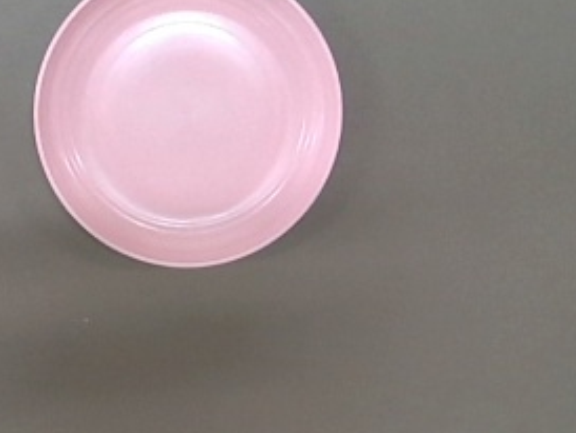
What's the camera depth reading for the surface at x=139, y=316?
Roughly 22.2 inches.

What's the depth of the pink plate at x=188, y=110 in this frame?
The depth is 21.2 inches.

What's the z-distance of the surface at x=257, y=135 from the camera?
Close to 21.5 inches.

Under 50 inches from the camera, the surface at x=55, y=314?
yes

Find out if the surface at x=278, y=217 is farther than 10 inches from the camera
yes

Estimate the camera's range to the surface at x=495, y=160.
The depth is 23.0 inches.

